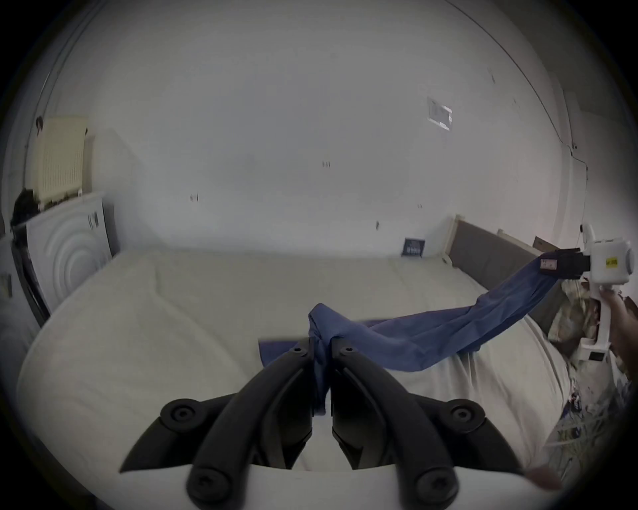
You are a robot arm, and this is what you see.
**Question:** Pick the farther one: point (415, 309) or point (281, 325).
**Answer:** point (415, 309)

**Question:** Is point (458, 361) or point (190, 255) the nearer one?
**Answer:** point (458, 361)

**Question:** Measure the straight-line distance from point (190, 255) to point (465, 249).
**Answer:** 1527mm

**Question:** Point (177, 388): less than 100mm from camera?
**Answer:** no

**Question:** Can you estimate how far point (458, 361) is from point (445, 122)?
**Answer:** 1297mm

